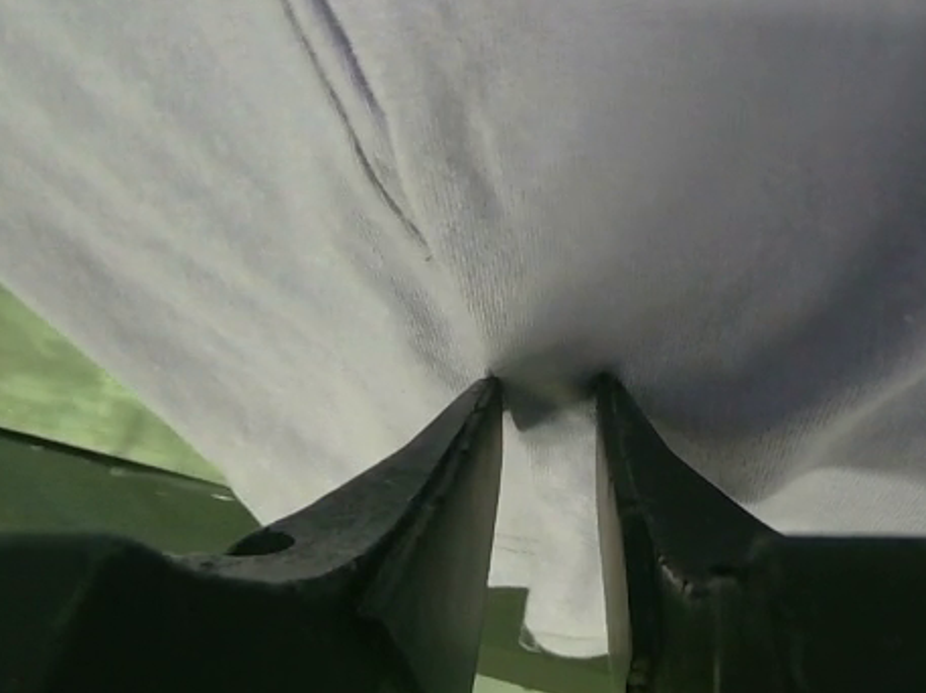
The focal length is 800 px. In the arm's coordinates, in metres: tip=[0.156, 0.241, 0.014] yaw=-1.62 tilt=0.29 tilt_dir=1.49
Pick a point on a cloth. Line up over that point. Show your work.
Cloth: at (795, 122)
Spot straight below the gripper: (550, 389)
Offset right in the image: about 0.032 m
Offset up in the image: about 0.062 m
Image right, in the arm's axes = (cos(yaw), sin(yaw)) = (cos(-1.62), sin(-1.62)) = (-0.049, -0.999)
Image up, in the arm's axes = (-sin(yaw), cos(yaw)) = (0.999, -0.049)
Move = offset right * image right + offset up * image up = 0.032 * (-0.049, -0.999) + 0.062 * (0.999, -0.049) = (0.060, -0.035) m
Goal = tip + move = (0.156, 0.241) + (0.060, -0.035) = (0.216, 0.206) m
Length of the move = sqrt(0.060^2 + (-0.035)^2) = 0.069 m
Lined up before moving (within 0.02 m)? 0.069 >= 0.02, so no
